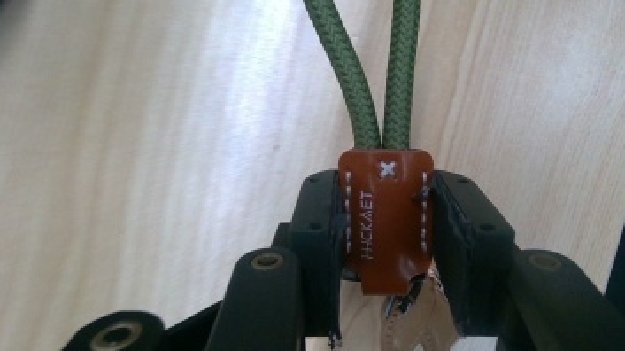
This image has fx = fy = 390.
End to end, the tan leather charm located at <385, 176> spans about 3.9 cm.
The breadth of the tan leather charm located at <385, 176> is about 2.1 cm.
